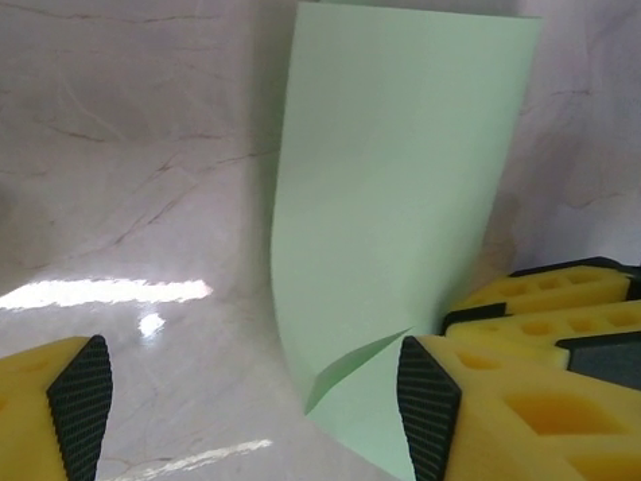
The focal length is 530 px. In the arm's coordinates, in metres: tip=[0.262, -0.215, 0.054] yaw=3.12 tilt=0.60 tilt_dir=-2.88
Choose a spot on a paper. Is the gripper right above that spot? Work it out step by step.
Paper: pixel (404, 100)
Spot straight below the gripper: (160, 274)
Offset right in the picture ~ 0.073 m
Offset up in the picture ~ 0.035 m
Picture right, in the arm's axes = (cos(yaw), sin(yaw)) = (cos(3.12), sin(3.12)) = (-1.000, 0.022)
Picture up, in the arm's axes = (-sin(yaw), cos(yaw)) = (-0.022, -1.000)
Move = offset right * picture right + offset up * picture up = 0.073 * (-1.000, 0.022) + 0.035 * (-0.022, -1.000) = (-0.074, -0.033) m
New position = tip + move = (0.262, -0.215) + (-0.074, -0.033) = (0.188, -0.248) m
Length of the move = sqrt((-0.074)**2 + (-0.033)**2) = 0.081 m
Lined up (within 0.02 m)? 0.081 >= 0.02, so no
